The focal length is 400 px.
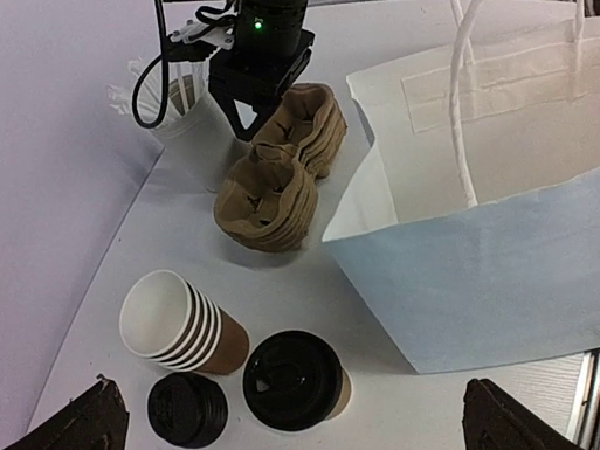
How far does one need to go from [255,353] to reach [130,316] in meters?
0.134

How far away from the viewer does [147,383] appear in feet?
1.581

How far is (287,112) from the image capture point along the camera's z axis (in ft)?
1.704

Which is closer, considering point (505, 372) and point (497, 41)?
point (497, 41)

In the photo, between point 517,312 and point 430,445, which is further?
point 430,445

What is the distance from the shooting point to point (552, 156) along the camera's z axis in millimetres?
234

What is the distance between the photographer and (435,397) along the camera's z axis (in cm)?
34.9

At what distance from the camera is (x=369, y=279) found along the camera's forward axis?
0.617 ft

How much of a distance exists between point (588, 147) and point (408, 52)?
43.6 cm

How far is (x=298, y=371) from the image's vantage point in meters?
0.313

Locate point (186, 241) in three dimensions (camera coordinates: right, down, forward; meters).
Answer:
(-0.169, 0.025, 0.578)

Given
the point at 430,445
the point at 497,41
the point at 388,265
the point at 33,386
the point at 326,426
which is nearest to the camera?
the point at 388,265

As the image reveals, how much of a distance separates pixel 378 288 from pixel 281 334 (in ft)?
0.572

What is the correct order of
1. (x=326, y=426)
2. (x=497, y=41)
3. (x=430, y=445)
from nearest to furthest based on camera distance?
(x=497, y=41)
(x=430, y=445)
(x=326, y=426)

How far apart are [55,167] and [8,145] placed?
9.2 centimetres

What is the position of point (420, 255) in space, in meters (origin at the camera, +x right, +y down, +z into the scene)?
(0.052, 0.013, 0.165)

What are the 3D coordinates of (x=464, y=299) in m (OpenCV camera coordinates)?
(0.089, 0.041, 0.202)

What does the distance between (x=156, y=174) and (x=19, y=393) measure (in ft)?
1.544

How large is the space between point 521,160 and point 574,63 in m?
0.077

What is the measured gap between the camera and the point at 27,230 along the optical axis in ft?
1.736

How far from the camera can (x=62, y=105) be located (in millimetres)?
547

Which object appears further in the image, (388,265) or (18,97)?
(18,97)

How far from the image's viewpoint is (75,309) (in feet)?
2.037
